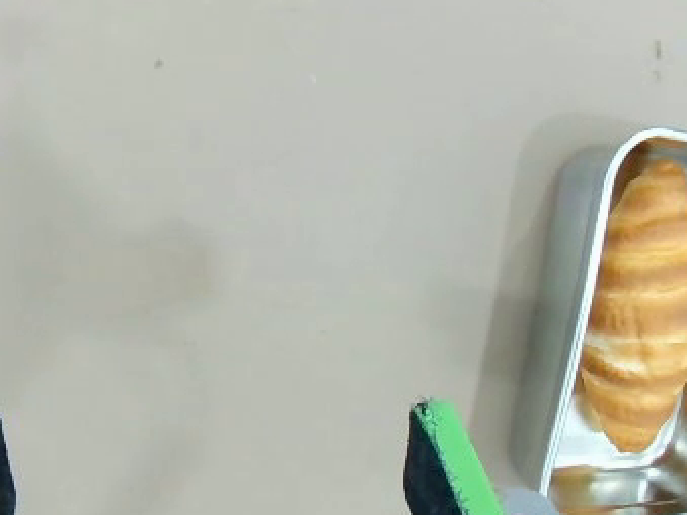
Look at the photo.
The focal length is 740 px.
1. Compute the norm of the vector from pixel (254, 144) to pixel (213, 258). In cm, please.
Roughly 5.1 centimeters.
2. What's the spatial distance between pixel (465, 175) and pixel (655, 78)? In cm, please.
Roughly 12.0 centimeters.
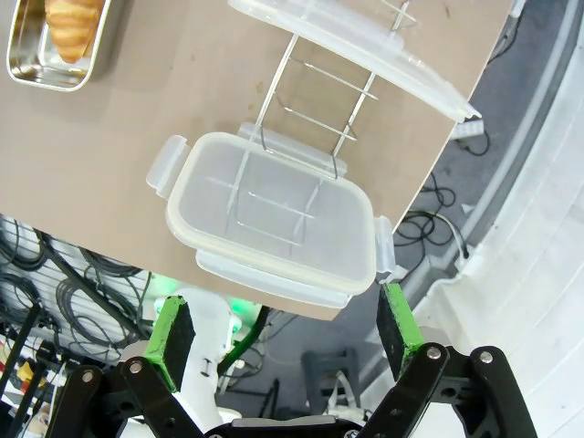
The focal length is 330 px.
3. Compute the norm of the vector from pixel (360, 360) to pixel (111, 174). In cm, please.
Roughly 194.8 centimeters.
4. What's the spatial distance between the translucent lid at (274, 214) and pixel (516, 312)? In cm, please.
Roughly 128.9 centimeters.
